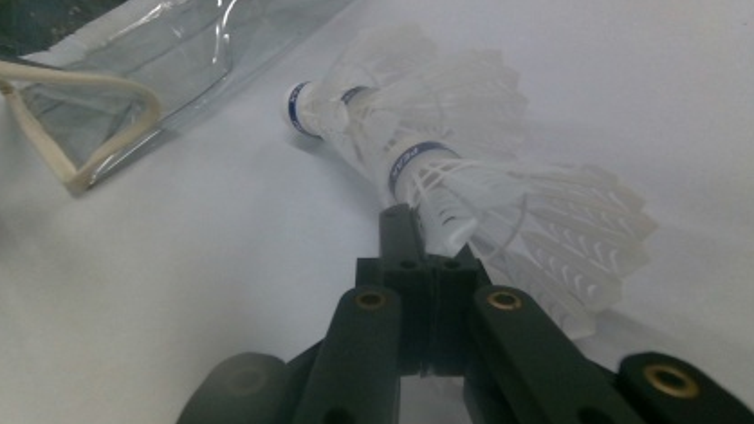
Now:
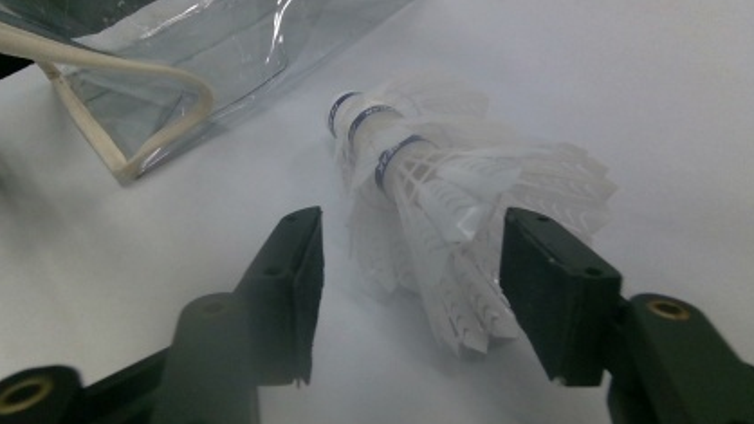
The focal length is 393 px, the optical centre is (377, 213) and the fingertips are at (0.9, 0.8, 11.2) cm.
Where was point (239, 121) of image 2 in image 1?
[189, 125]
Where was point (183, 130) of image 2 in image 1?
[132, 138]
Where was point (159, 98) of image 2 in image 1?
[110, 107]
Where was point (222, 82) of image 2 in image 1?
[170, 89]
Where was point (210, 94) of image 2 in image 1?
[158, 101]
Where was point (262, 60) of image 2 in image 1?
[208, 65]
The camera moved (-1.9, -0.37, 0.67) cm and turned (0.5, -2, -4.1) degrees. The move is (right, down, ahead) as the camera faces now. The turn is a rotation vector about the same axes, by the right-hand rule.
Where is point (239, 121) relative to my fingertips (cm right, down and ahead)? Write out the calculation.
Same point in image 1: (189, 125)
Lens distortion: small
Corrected for the turn = (189, 125) rotated by (-0.5, 2, 4.1) degrees = (212, 117)
Parallax in x = 212 - 239 = -27 px
Pixels from centre = 212 - 377 = -165 px
Depth = (focal length * move right - pixels from centre * move ahead) / parallax = (393 * (-1.9) - (-165) * 0.67) / (-27) = (-746.7 - (-110.55)) / (-27) = -636.15 / (-27) = 23.6 cm
Right of the camera = (x - centre x) * depth / focal length = (239 - 377) * 23.6 / 393 = -8.3 cm
Down from the camera = (y - centre y) * depth / focal length = (121 - 213) * 23.6 / 393 = -5.5 cm
Offset = (right, down, depth) - fingertips = (-8.3, -5.5, 23.6) - (0.9, 0.8, 11.2) = (-9.2, -6.3, 12.4) cm
Between the fingers? no
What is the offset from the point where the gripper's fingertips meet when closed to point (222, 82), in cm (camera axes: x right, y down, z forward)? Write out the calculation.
Same point in image 1: (170, 89)
Lens distortion: small, but the shift is too small to rely on once the turn is undone
Depth: about 26.2 cm
Right of the camera = (x - centre x) * depth / focal length = (222 - 377) * 26.2 / 393 = -10.3 cm
Down from the camera = (y - centre y) * depth / focal length = (82 - 213) * 26.2 / 393 = -8.7 cm
Offset = (right, down, depth) - fingertips = (-10.3, -8.7, 26.2) - (0.9, 0.8, 11.2) = (-11.2, -9.5, 15.0) cm
Between the fingers? no
